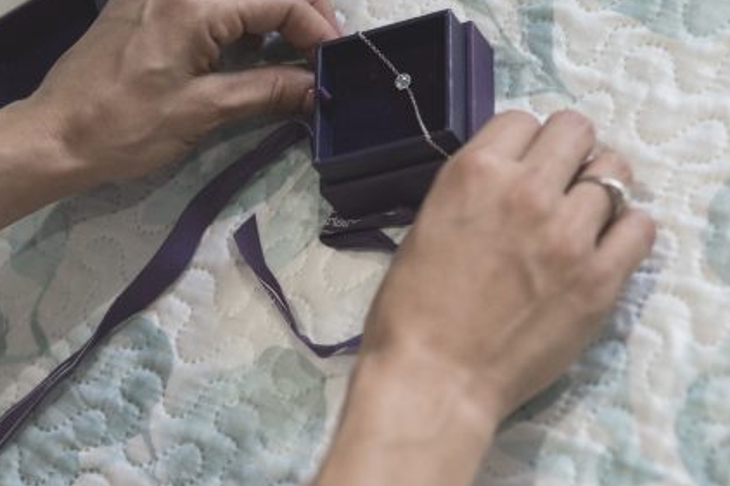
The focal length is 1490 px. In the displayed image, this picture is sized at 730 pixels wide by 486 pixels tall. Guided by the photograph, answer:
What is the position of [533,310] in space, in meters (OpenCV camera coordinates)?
(0.08, 0.03, 0.73)

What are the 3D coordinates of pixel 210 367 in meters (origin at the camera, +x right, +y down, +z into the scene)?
(-0.09, 0.07, 0.85)

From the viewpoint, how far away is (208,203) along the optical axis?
879 mm

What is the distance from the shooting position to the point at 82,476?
86 centimetres

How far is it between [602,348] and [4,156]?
364 mm

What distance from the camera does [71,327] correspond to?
0.90 m

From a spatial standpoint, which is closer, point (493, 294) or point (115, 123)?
point (493, 294)

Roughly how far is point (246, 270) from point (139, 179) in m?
0.10

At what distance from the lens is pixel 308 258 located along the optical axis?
85 centimetres

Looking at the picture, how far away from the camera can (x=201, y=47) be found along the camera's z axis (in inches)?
33.5

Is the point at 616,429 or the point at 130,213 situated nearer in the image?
the point at 616,429

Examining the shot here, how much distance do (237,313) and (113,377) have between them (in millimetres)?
84

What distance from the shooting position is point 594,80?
82 cm

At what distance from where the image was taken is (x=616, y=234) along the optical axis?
0.74 meters

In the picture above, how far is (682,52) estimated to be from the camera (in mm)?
803

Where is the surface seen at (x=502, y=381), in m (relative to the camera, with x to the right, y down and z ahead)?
(0.07, 0.07, 0.72)

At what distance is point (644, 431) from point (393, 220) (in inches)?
7.1

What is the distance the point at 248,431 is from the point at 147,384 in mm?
74

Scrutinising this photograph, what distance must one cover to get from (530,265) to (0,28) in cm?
42

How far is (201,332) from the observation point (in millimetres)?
863
